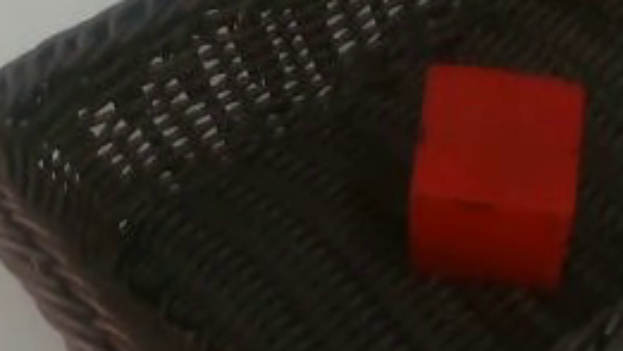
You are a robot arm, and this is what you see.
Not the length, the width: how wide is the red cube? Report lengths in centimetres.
The red cube: about 4.8 cm.
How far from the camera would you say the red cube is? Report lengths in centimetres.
44.2 cm from the camera.
